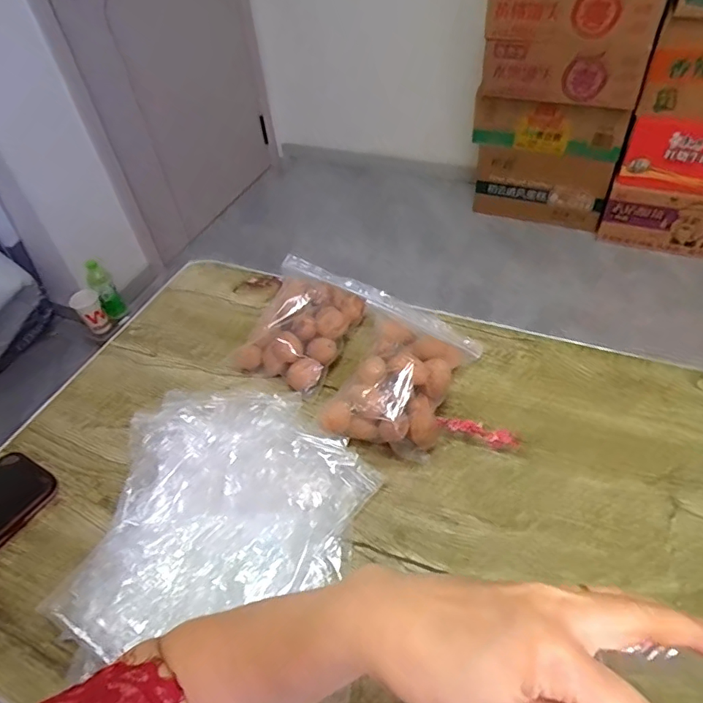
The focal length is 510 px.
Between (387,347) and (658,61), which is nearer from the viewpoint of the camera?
(387,347)

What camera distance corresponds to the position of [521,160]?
1.732 meters

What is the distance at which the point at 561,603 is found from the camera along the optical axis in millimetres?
229

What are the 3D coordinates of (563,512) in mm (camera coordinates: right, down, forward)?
(194, 148, 471)

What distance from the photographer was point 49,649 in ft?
1.381

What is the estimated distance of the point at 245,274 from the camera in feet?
2.413

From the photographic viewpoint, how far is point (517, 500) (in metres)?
0.485

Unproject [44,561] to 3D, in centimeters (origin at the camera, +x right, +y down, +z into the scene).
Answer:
(-28.3, 19.4, 47.5)

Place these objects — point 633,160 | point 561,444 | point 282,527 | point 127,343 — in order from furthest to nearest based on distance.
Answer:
1. point 633,160
2. point 127,343
3. point 561,444
4. point 282,527

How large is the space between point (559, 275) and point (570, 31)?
0.669 meters

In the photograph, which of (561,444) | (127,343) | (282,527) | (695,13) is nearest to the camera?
(282,527)

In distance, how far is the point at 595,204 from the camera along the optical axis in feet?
5.575

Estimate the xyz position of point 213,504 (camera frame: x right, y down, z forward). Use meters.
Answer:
(-0.130, 0.145, 0.487)

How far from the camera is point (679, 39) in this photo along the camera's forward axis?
4.397ft

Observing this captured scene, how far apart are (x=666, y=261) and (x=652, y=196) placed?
0.689ft

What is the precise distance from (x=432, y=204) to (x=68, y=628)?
182.6 cm

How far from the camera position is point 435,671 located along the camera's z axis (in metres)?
0.219

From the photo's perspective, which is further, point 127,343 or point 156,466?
point 127,343

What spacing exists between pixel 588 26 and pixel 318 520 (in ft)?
4.982

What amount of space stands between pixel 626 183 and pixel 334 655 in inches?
68.77

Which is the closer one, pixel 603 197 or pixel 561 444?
pixel 561 444

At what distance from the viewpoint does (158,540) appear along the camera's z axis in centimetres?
46.6

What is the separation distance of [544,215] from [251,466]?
1.622 meters
